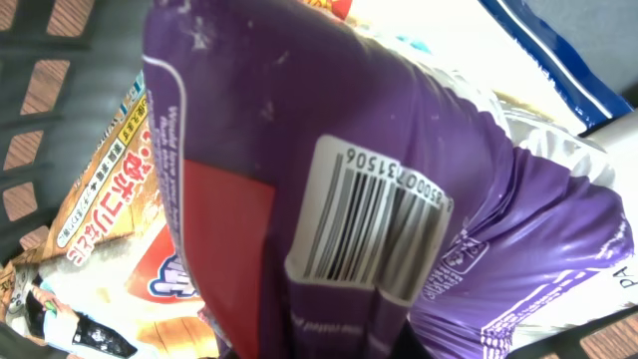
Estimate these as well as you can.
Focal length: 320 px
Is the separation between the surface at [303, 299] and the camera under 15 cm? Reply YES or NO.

YES

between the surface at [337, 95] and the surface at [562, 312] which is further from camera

surface at [562, 312]

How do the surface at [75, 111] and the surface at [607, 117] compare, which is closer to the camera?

surface at [607, 117]

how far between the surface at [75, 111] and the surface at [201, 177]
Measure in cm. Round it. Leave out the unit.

12

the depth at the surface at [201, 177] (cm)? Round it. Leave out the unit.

6

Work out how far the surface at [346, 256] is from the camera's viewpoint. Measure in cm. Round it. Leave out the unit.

6

